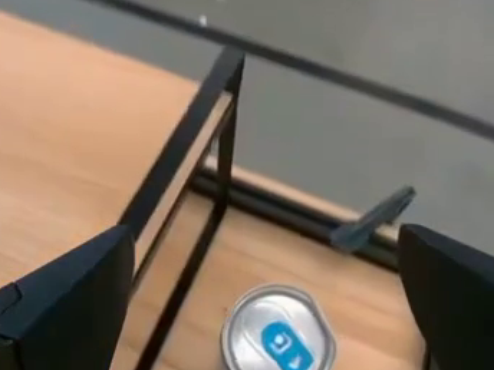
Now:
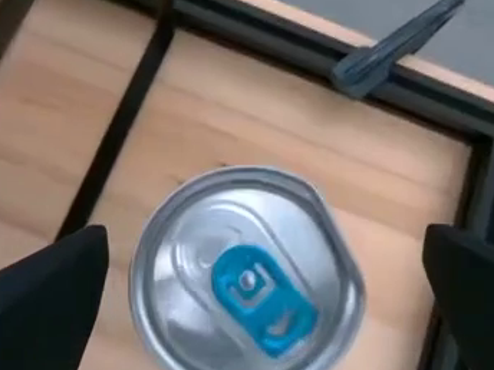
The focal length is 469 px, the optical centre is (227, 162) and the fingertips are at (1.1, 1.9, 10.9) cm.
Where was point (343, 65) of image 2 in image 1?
[338, 231]
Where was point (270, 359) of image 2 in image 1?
out of view
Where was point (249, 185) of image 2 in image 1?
[277, 294]
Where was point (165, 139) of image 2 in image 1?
[219, 281]
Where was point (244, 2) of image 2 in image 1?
[272, 192]
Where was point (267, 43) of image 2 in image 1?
[288, 218]
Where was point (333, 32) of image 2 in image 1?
[333, 212]
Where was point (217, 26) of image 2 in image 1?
[255, 206]
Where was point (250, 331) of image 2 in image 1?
[281, 366]
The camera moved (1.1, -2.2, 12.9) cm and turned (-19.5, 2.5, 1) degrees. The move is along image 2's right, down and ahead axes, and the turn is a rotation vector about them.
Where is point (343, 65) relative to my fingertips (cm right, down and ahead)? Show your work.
In image 1: (338, 231)
Lens distortion: small
Without the rotation = (338, 231) rotated by (19.5, -2.5, -1) degrees = (317, 68)
Disparity in x = 317 − 343 = -26 px
Pixels from centre = 317 − 227 = 90 px
Depth = (focal length × move right − pixels from centre × move ahead) ÷ disparity = (469 × 1.1 − 90 × 12.9) ÷ (-26) = (515.9 − 1161) ÷ (-26) = -645.1 ÷ (-26) = 24.8 cm
Right of the camera = (x − centre x) × depth ÷ focal length = (343 − 227) × 24.8 ÷ 469 = 6.1 cm
Down from the camera = (y − centre y) × depth ÷ focal length = (65 − 162) × 24.8 ÷ 469 = -5.1 cm
Offset = (right, down, depth) − fingertips = (6.1, -5.1, 24.8) − (1.1, 1.9, 10.9) = (5.0, -7.0, 13.9) cm
Is that point where the fingertips would close? no
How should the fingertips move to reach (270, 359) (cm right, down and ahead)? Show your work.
In image 1: out of view, so can't triangulate
Estimated depth ≈ 10.3 cm
Right of the camera = (x − centre x) × depth ÷ focal length = (270 − 227) × 10.3 ÷ 469 = 0.9 cm
Down from the camera = (y − centre y) × depth ÷ focal length = (359 − 162) × 10.3 ÷ 469 = 4.3 cm
Offset = (right, down, depth) − fingertips = (0.9, 4.3, 10.3) − (1.1, 1.9, 10.9) = (-0.2, 2.4, -0.6) cm
Is that point where the fingertips would close? no
